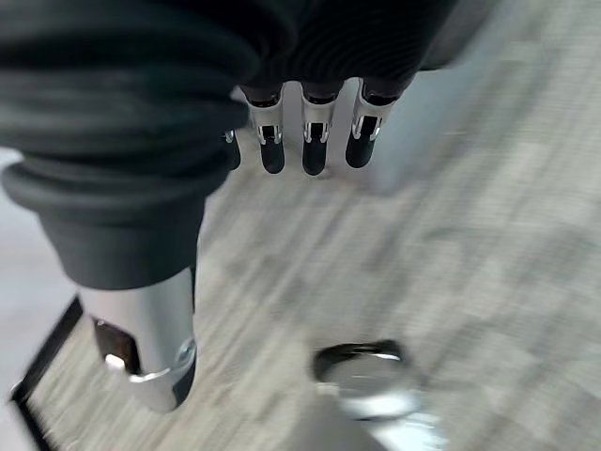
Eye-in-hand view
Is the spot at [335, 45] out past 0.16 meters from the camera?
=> nope
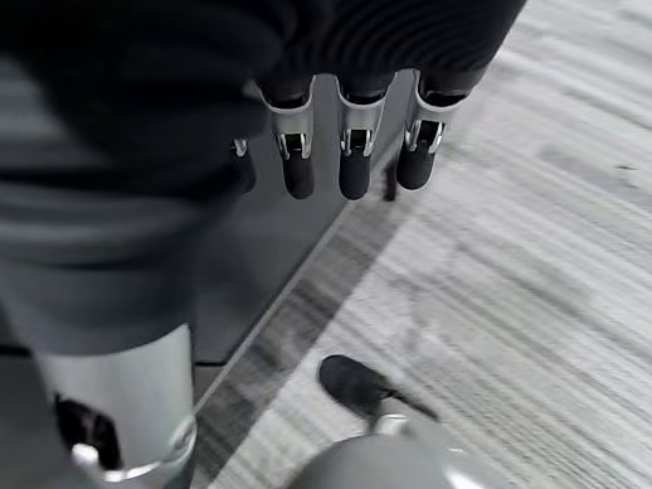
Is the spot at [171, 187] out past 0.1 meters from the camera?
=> nope
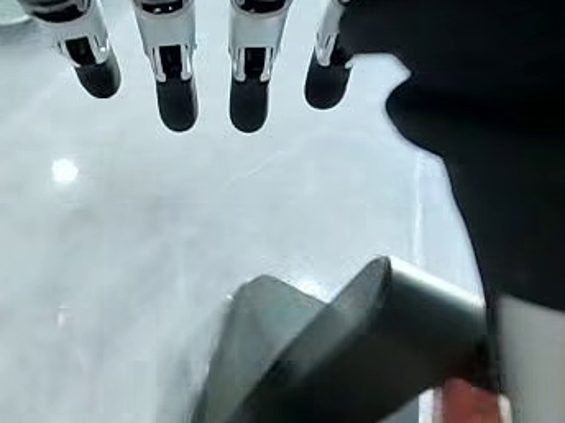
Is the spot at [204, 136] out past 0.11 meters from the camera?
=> yep
